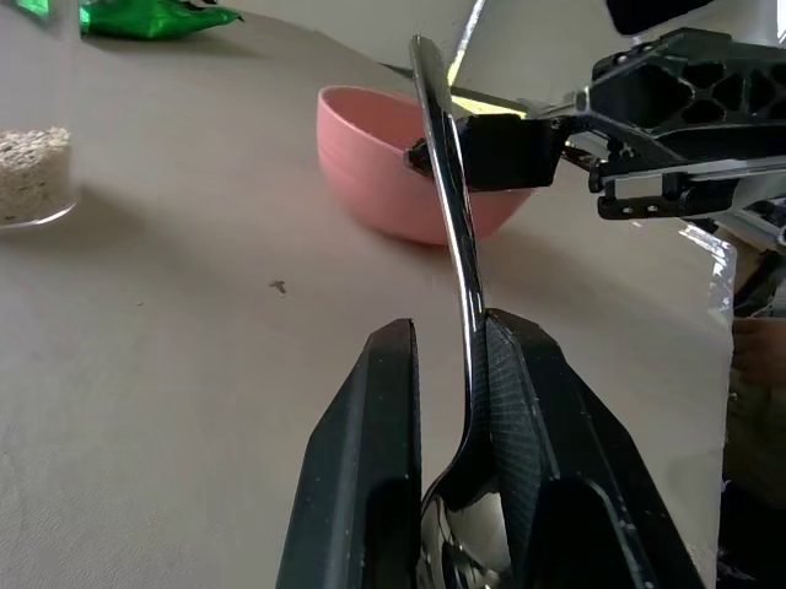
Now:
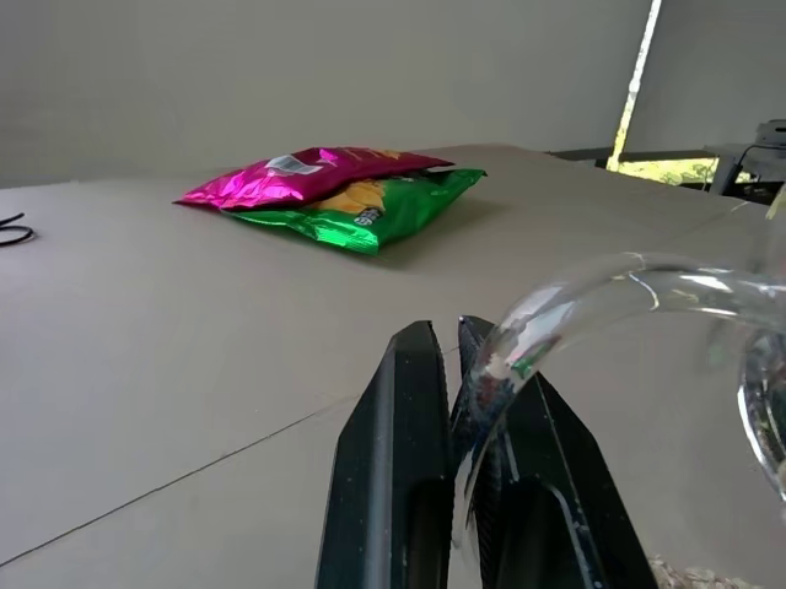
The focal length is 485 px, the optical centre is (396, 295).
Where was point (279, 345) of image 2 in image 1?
out of view
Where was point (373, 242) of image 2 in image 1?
[87, 20]
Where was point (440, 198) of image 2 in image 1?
[181, 18]
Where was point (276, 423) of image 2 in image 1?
out of view
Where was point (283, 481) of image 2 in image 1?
out of view
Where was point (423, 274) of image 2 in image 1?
[128, 59]
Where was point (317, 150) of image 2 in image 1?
out of view
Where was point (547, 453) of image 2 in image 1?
on the gripper
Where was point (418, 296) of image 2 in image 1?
[107, 65]
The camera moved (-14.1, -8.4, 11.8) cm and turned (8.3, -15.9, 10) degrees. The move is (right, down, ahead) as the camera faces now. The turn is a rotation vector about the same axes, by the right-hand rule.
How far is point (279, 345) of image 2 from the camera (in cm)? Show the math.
Same point in image 1: out of view, so can't triangulate
Estimated depth: about 24.0 cm
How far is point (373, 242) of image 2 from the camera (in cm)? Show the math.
Same point in image 1: (87, 20)
Lens distortion: too large to triangulate
Estimated depth: about 33.3 cm
